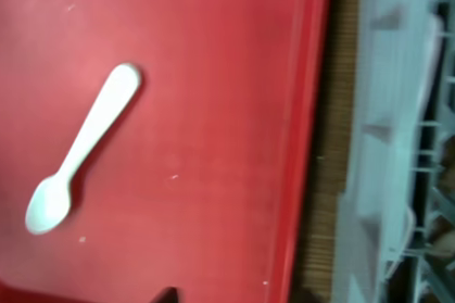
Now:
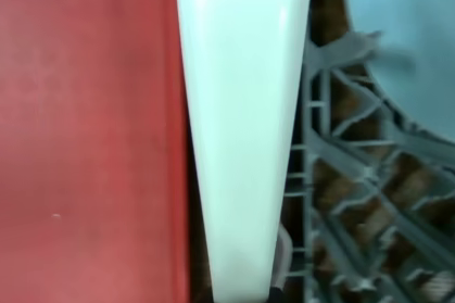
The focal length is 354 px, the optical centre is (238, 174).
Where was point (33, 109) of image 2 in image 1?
[163, 73]
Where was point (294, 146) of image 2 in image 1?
[426, 120]
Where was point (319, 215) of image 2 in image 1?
[442, 195]
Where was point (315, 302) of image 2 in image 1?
[424, 285]
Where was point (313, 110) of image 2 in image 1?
[451, 86]
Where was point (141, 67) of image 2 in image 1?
[273, 36]
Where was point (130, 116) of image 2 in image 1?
[256, 84]
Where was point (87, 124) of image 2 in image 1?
[213, 90]
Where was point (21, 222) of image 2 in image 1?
[139, 180]
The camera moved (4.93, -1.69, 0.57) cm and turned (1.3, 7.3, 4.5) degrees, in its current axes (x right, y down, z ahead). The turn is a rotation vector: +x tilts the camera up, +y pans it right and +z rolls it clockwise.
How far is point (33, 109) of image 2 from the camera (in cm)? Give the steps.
In image 1: (163, 73)
Lens distortion: small
Corrected for the turn = (163, 73) rotated by (-1.3, -7.3, -4.5) degrees = (107, 86)
Parallax in x = 107 - 33 = 74 px
Pixels from centre = 107 - 238 = -131 px
Depth = (focal length * move right - pixels from centre * move ahead) / parallax = (354 * 4.93 - (-131) * 0.57) / 74 = (1745.22 - (-74.67)) / 74 = 1819.89 / 74 = 24.6 cm
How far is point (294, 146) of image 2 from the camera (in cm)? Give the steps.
In image 1: (426, 120)
Lens distortion: small
Corrected for the turn = (426, 120) rotated by (-1.3, -7.3, -4.5) degrees = (367, 119)
Parallax in x = 367 - 294 = 73 px
Pixels from centre = 367 - 238 = 129 px
Depth = (focal length * move right - pixels from centre * move ahead) / parallax = (354 * 4.93 - 129 * 0.57) / 73 = (1745.22 - 73.53) / 73 = 1671.69 / 73 = 22.9 cm
